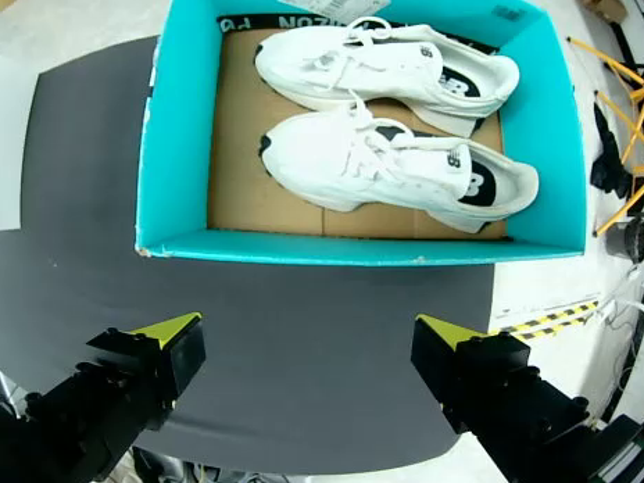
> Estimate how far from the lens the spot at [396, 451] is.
Approx. 39.2 cm
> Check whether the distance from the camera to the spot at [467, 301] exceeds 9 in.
Yes
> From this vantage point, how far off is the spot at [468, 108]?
Approx. 26.4 cm
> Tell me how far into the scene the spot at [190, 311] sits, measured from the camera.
Approx. 35.0 cm
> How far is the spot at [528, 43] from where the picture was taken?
Approx. 23.6 cm
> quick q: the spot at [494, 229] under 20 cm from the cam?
No
